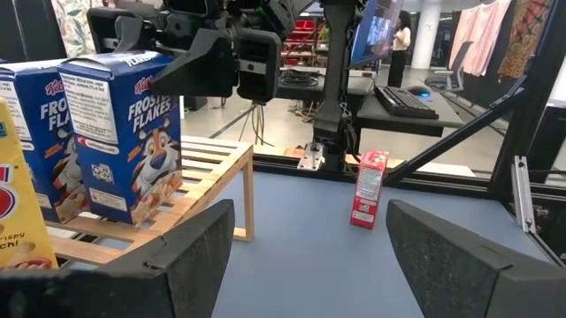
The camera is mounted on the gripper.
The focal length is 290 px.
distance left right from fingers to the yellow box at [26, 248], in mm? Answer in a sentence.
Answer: With respect to the gripper tips, the lateral displacement of the yellow box at [26, 248] is 145 millimeters left.
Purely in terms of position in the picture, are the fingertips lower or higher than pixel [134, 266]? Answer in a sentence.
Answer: In the picture, the fingertips appear higher than pixel [134, 266].
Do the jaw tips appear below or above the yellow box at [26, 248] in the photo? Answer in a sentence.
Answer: The jaw tips appear above the yellow box at [26, 248] in the photo.
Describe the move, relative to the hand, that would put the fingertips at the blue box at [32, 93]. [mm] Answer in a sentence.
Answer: The fingertips will meet the blue box at [32, 93] after a gripper-frame move of 187 millimeters left, 33 millimeters up and 105 millimeters forward.
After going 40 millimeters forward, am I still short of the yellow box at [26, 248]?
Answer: no
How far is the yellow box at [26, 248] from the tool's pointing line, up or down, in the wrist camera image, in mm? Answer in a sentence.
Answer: For the arm to point straight at the yellow box at [26, 248], its up/down shift in the gripper's own frame is 38 millimeters down.
